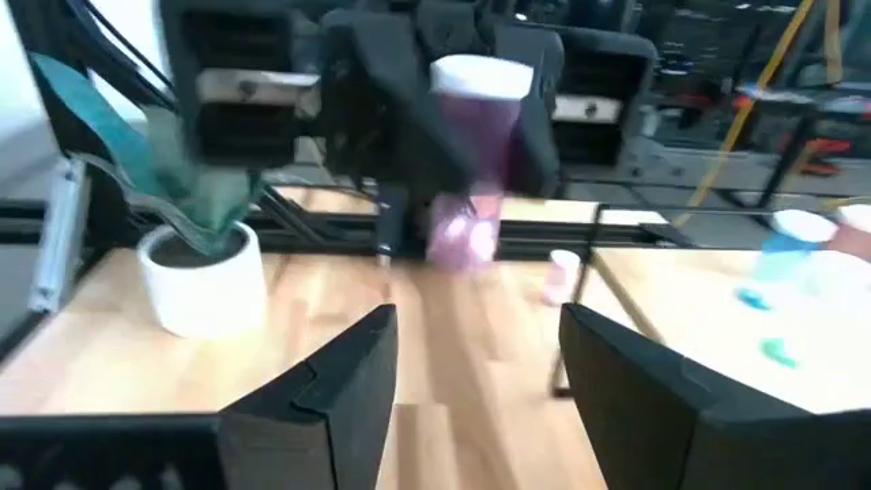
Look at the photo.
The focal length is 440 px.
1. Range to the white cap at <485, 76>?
approx. 5.4 inches
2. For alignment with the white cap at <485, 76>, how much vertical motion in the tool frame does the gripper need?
2.2 inches up
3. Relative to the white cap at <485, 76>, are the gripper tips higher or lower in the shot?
lower
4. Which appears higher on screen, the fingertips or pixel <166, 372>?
the fingertips
